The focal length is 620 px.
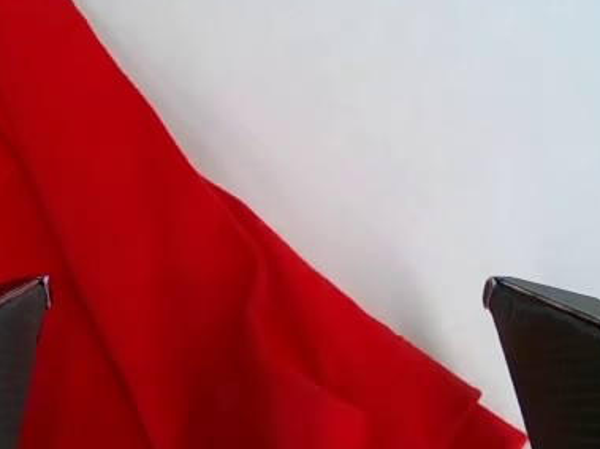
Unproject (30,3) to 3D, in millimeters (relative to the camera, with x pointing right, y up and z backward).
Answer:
(-78, 65, -173)

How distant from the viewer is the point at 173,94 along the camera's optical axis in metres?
0.166

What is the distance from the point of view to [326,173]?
0.484 feet

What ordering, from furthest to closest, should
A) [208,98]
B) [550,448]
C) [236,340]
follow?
[208,98] > [236,340] > [550,448]

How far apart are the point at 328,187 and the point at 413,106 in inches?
1.36

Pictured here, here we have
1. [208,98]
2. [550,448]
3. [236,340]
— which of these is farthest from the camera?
[208,98]

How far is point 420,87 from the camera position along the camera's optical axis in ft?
0.540

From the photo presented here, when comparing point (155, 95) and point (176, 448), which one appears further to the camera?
point (155, 95)

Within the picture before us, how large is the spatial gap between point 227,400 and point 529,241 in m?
0.075

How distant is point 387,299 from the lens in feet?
0.421

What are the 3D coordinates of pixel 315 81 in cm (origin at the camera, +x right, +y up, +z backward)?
(0.4, 3.8, -16.6)

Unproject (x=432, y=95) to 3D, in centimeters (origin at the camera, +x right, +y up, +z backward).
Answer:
(3.4, 3.3, -16.3)

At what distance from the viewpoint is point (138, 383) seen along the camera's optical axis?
0.372 ft

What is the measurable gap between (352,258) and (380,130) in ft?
0.127

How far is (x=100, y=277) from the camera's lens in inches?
4.87

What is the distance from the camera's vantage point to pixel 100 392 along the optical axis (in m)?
0.114

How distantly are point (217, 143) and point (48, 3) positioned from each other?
0.235 feet

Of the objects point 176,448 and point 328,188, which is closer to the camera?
point 176,448

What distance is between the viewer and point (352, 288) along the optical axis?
129mm

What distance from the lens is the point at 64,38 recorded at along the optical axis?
0.165m

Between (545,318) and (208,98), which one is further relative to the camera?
(208,98)

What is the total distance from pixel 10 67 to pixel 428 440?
13.7 cm

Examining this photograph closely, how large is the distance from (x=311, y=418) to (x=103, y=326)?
0.045 m
